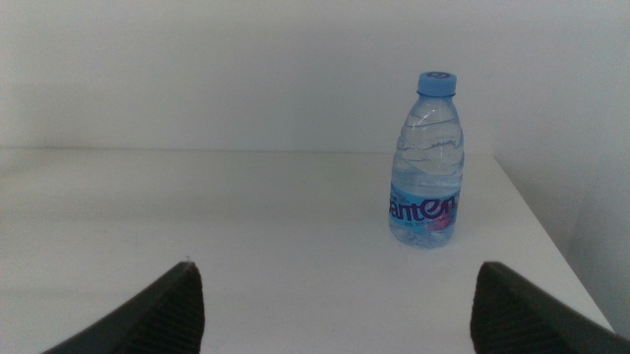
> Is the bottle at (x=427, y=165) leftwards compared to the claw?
no
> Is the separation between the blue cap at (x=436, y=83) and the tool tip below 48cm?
yes
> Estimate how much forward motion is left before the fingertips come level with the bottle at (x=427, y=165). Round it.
28cm
